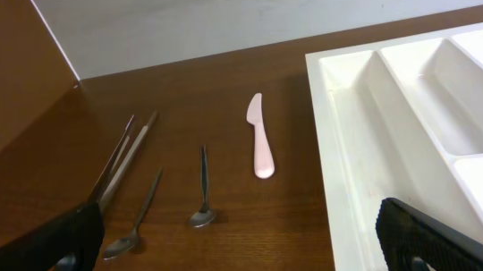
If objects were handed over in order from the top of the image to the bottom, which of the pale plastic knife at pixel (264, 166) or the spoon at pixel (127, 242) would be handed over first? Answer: the pale plastic knife
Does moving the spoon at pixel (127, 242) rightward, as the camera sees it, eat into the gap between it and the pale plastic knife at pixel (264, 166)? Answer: yes
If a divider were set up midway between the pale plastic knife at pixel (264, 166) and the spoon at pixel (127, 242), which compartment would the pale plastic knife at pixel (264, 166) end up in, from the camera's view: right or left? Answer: right
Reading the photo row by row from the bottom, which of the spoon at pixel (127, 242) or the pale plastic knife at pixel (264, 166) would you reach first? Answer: the spoon
